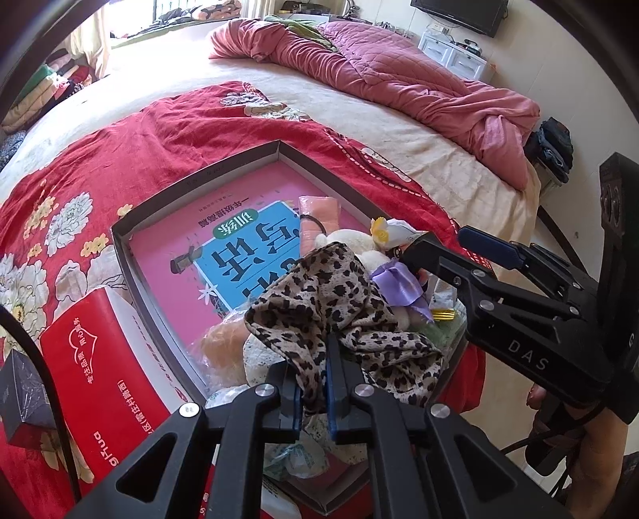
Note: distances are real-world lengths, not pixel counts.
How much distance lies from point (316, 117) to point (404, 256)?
37.2 centimetres

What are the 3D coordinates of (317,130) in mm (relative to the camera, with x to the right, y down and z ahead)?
(0, -221, 316)

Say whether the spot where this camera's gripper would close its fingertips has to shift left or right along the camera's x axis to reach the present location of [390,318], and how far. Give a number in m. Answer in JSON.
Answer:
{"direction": "right", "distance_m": 0.037}

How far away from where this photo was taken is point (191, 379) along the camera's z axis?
0.148 meters

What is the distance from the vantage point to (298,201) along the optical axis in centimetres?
26.0

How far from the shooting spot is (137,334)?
11.4cm

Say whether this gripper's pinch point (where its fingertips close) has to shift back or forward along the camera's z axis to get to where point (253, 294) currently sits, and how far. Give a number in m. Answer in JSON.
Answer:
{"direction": "forward", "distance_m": 0.070}

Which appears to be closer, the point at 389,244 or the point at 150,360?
the point at 150,360

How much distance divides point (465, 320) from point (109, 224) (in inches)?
15.74

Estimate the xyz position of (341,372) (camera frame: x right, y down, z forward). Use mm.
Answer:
(9, 35, 87)

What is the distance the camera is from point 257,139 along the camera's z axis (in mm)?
305

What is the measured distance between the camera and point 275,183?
26.8 cm

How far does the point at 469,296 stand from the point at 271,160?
27.3 cm

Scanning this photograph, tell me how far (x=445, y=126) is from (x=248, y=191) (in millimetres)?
500

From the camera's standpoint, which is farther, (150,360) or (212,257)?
(212,257)

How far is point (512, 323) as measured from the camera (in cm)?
7.4

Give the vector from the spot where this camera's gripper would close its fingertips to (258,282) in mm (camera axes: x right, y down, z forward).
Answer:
(-50, -32, 75)

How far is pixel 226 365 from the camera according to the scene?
13.9cm

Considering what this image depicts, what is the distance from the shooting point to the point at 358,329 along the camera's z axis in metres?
0.116

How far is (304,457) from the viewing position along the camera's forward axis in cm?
10.3

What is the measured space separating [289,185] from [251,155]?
62mm

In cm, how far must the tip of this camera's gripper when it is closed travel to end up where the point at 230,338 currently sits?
5.2

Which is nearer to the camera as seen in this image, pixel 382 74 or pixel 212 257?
pixel 212 257

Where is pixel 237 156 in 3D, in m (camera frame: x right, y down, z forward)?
(-0.092, -0.141, 0.247)

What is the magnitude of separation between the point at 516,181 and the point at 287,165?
55.7 centimetres

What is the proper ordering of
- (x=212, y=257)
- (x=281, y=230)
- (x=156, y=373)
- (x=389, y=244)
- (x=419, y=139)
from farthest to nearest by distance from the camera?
(x=419, y=139)
(x=281, y=230)
(x=212, y=257)
(x=389, y=244)
(x=156, y=373)

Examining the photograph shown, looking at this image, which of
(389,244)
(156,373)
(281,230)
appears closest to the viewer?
(156,373)
